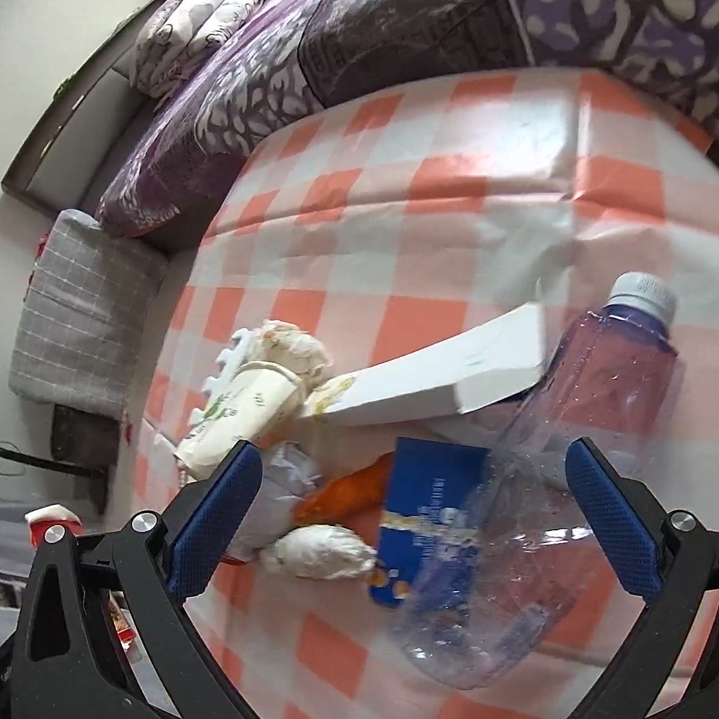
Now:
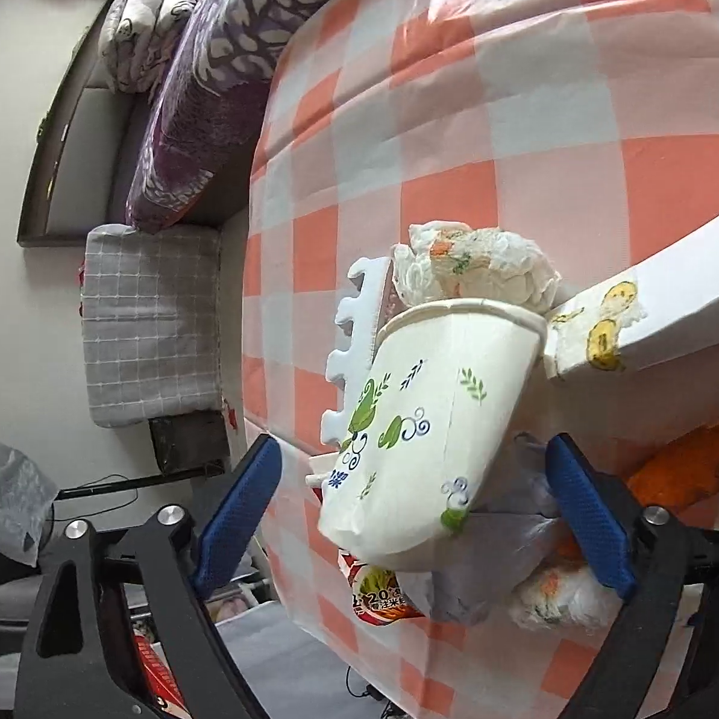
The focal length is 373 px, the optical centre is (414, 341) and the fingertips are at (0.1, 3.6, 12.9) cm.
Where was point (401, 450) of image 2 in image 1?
[221, 421]
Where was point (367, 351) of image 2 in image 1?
[227, 381]
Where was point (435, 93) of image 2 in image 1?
[313, 238]
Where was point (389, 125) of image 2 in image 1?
[285, 249]
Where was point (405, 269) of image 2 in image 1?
[253, 342]
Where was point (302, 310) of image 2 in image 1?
[203, 350]
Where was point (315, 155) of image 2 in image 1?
[243, 249]
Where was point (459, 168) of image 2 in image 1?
[308, 291]
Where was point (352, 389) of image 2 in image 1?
[213, 398]
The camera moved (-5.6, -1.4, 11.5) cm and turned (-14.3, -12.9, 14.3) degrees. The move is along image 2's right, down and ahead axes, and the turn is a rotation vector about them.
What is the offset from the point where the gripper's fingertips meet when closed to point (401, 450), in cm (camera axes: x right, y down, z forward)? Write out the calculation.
Same point in image 1: (221, 421)
Lens distortion: too large to triangulate
Depth ≈ 9.6 cm
Right of the camera = (x - centre x) * depth / focal length = (401 - 414) * 9.6 / 373 = -0.3 cm
Down from the camera = (y - centre y) * depth / focal length = (450 - 341) * 9.6 / 373 = 2.8 cm
From the fingertips = (right, down, depth) - fingertips = (-0.3, 2.8, 9.6) - (0.1, 3.6, 12.9) = (-0.4, -0.8, -3.3) cm
Would the fingertips close on that exact spot? maybe
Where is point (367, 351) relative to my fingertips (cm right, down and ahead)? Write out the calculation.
Same point in image 1: (227, 381)
Lens distortion: too large to triangulate
Depth ≈ 15.6 cm
Right of the camera = (x - centre x) * depth / focal length = (367 - 414) * 15.6 / 373 = -2.0 cm
Down from the camera = (y - centre y) * depth / focal length = (351 - 341) * 15.6 / 373 = 0.4 cm
From the fingertips = (right, down, depth) - fingertips = (-2.0, 0.4, 15.6) - (0.1, 3.6, 12.9) = (-2.1, -3.2, 2.7) cm
Would the fingertips close on that exact spot? no
